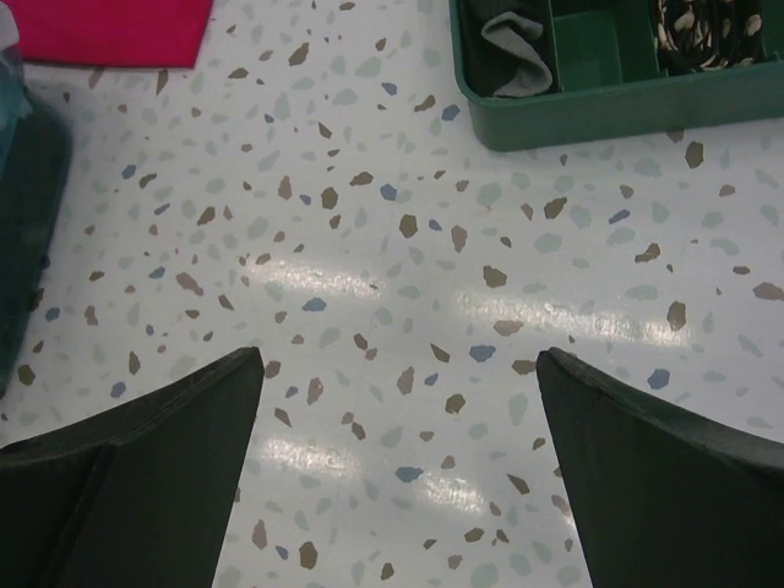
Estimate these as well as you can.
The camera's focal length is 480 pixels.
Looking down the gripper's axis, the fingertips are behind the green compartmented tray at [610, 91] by 20 cm.
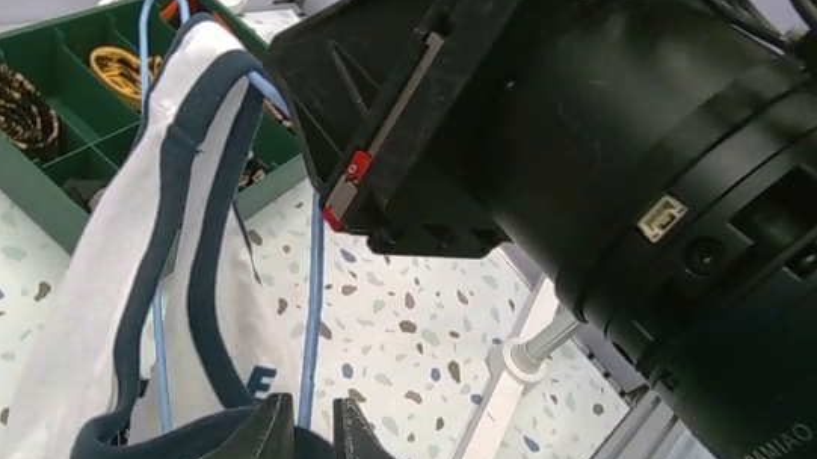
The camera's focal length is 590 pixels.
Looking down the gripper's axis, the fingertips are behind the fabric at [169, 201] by 10 cm.
